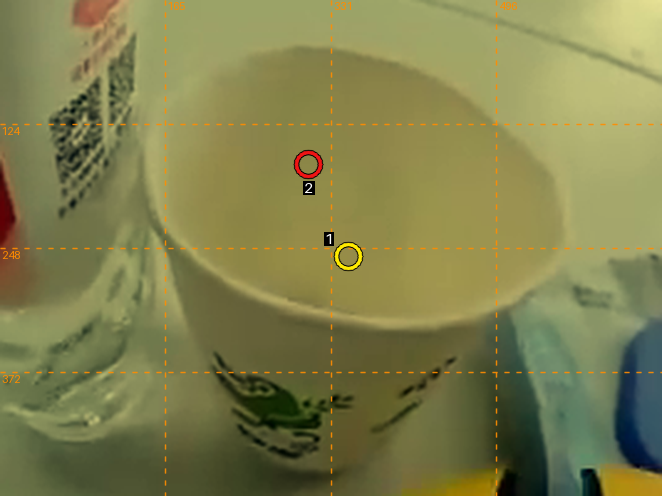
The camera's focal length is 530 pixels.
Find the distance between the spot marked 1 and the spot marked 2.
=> 1.0 in
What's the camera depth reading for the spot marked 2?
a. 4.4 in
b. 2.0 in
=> a
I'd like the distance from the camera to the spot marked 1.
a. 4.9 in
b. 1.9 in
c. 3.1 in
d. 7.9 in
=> a
